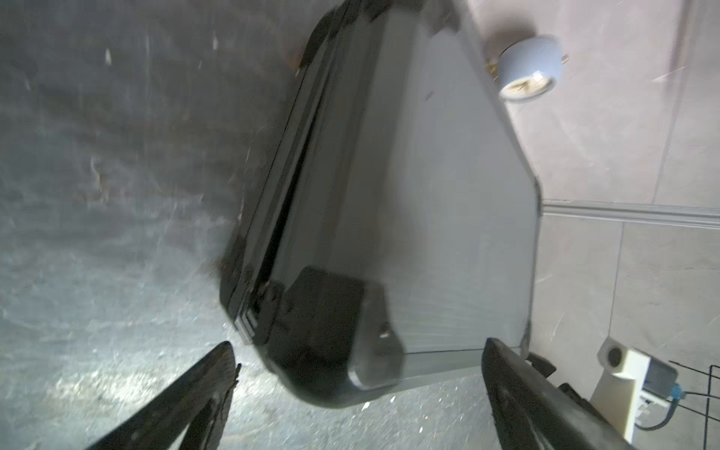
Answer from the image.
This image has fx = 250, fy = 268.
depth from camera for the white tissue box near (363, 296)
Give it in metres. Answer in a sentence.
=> I can't see the white tissue box here.
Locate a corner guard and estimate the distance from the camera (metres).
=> (324, 331), 0.10 m
